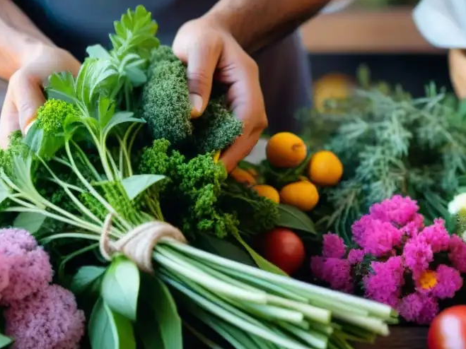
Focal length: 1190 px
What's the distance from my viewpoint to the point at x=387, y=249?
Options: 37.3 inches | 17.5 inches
37.3 inches
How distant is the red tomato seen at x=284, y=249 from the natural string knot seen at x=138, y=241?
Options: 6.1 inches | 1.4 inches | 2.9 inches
6.1 inches
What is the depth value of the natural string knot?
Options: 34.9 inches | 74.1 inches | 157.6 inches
34.9 inches
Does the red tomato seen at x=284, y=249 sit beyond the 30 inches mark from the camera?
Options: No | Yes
Yes
